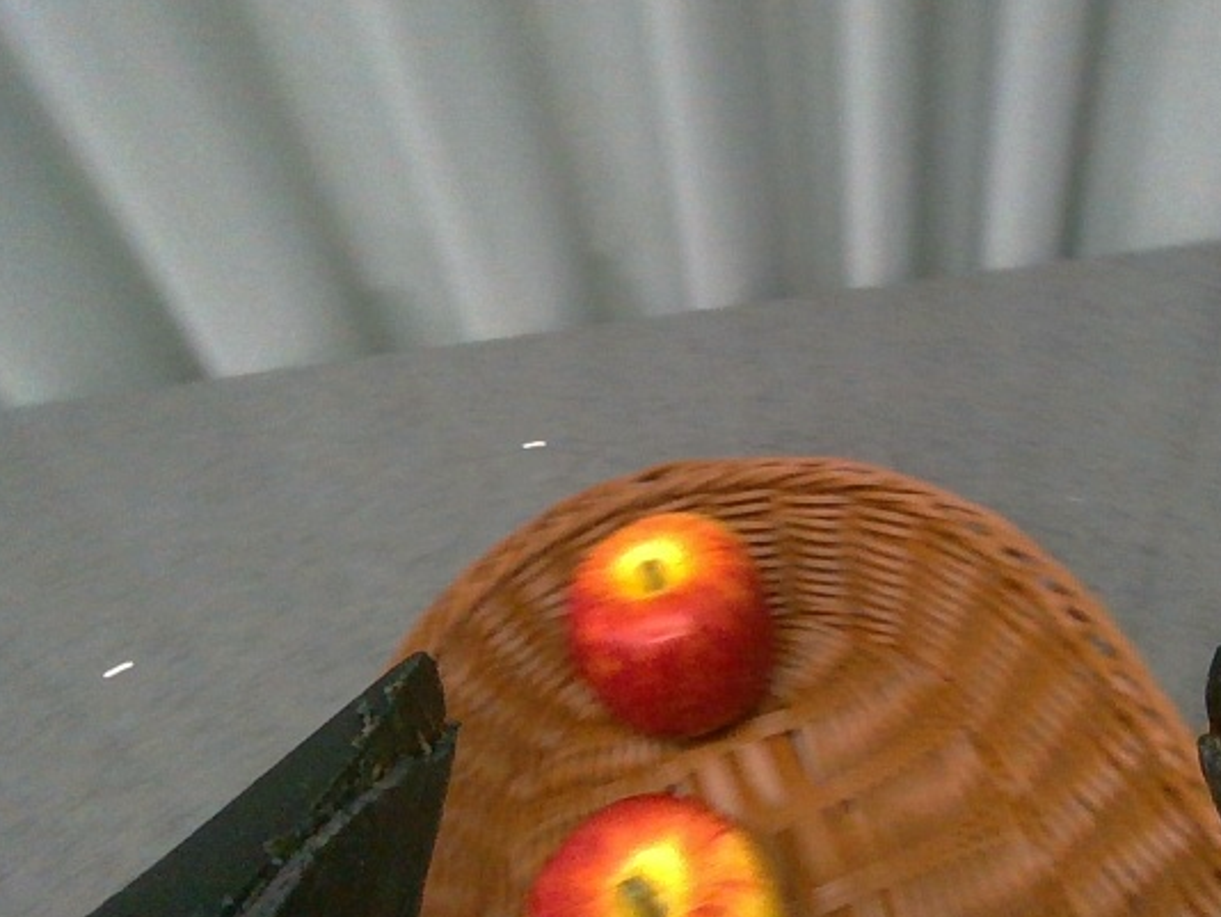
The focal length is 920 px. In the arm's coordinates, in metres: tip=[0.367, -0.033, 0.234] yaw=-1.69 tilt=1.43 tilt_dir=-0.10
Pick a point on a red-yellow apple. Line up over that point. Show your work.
Red-yellow apple: pixel (657, 908)
Going straight down, the gripper lands: below the image
Offset right in the image ≈ -0.040 m
Offset up in the image ≈ 0.043 m
Image right, in the arm's axes = (cos(yaw), sin(yaw)) = (cos(-1.69), sin(-1.69)) = (-0.119, -0.993)
Image up, in the arm's axes = (-sin(yaw), cos(yaw)) = (0.993, -0.119)
Move = offset right × image right + offset up × image up = -0.040 × (-0.119, -0.993) + 0.043 × (0.993, -0.119) = (0.047, 0.035) m
Goal = tip + move = (0.367, -0.033) + (0.047, 0.035) = (0.414, 0.002) m
Distance to move = √(0.047² + 0.035²) = 0.059 m
Lined up to begin with (within 0.02 m)? 0.059 ≥ 0.02, so no
